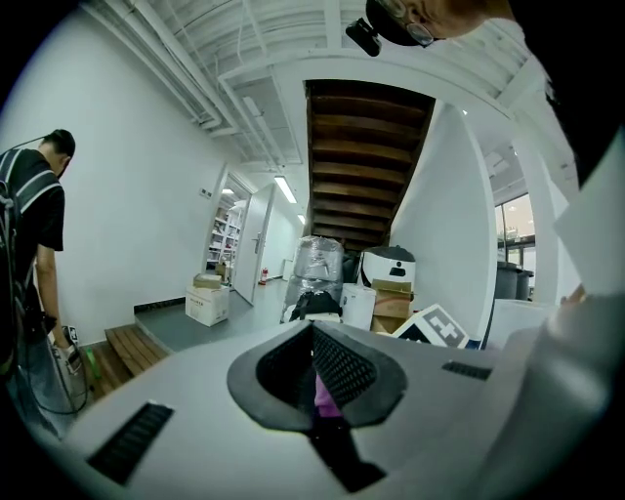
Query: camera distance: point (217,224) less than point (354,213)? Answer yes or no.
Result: no
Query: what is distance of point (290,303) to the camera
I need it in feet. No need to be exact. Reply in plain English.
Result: Its depth is about 5 ft.
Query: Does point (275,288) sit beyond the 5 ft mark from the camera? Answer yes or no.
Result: yes
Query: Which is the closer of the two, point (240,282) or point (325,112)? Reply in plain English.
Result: Closer: point (325,112)
